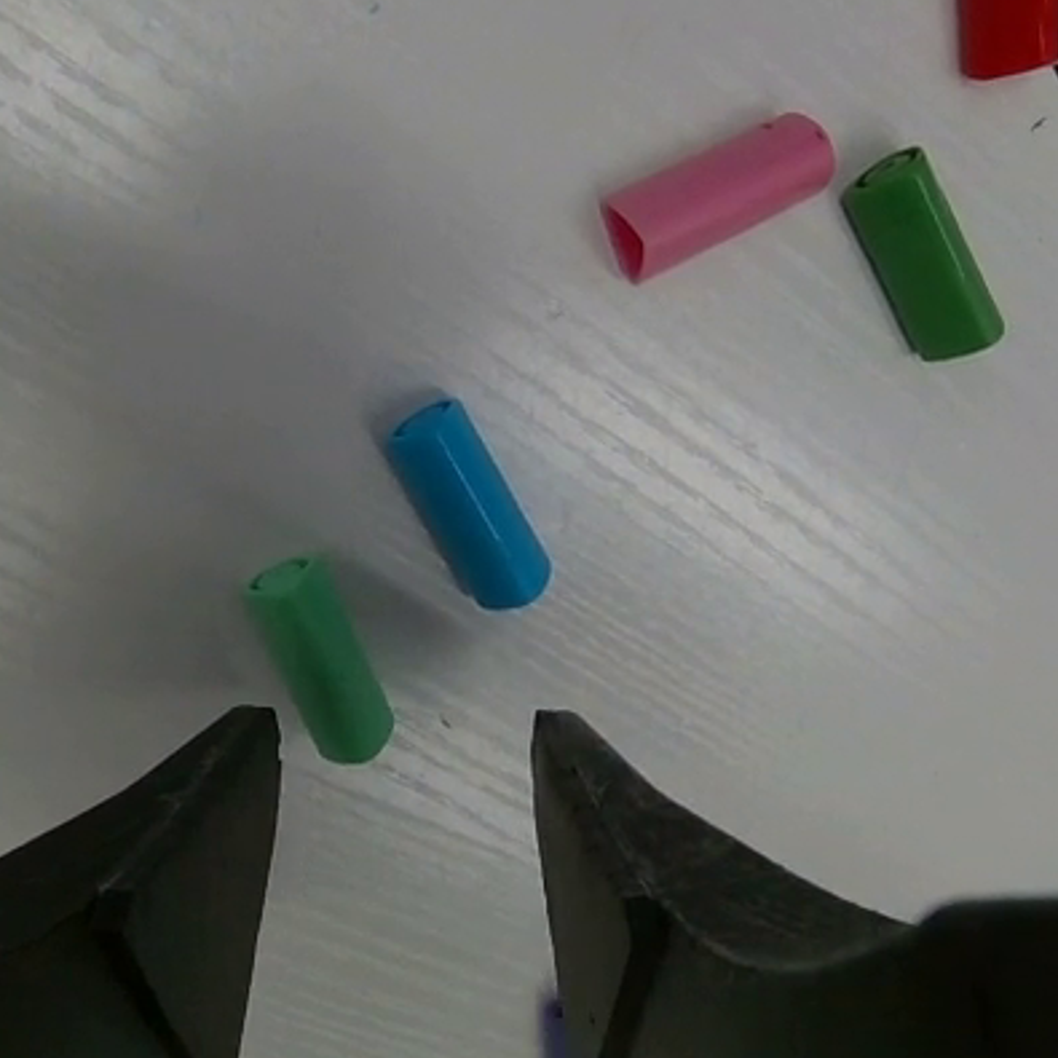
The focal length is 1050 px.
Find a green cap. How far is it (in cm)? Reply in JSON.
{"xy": [304, 620], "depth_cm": 15.0}
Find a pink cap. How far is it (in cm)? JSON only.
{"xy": [748, 178], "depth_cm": 14.1}
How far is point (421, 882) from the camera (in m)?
0.176
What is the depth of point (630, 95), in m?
0.141
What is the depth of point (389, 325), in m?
0.145
